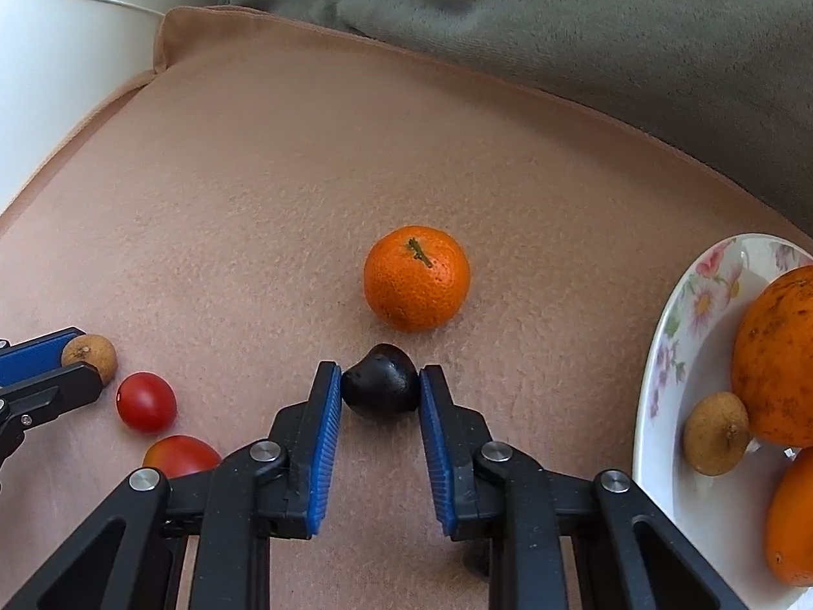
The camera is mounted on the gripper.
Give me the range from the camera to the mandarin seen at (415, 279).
It's 0.124 m away.
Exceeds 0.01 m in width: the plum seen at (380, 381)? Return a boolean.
true
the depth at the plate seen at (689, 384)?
The plate seen at (689, 384) sits about 0.101 m away.
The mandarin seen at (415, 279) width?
It's about 0.036 m across.
